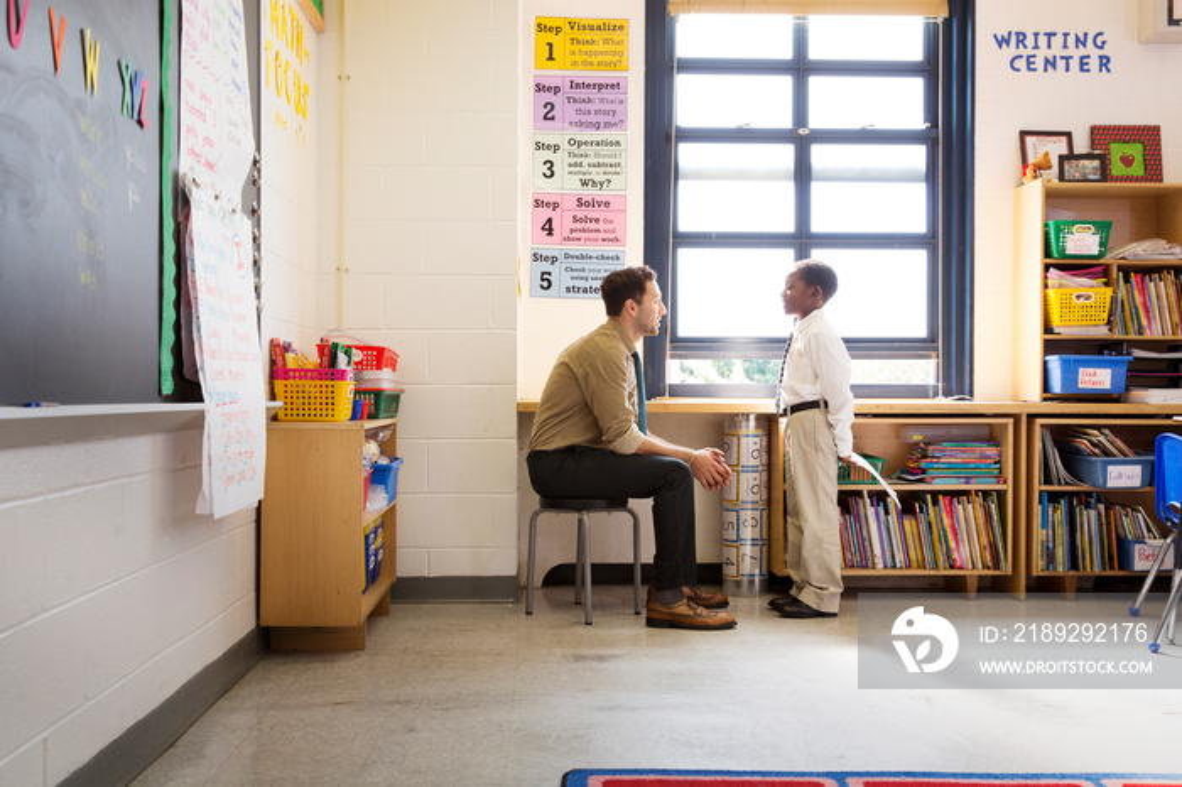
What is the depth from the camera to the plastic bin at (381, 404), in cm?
321.7
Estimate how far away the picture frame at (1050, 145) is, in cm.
411.3
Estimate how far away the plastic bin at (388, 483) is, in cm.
319.3
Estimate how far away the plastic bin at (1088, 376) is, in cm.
372.9
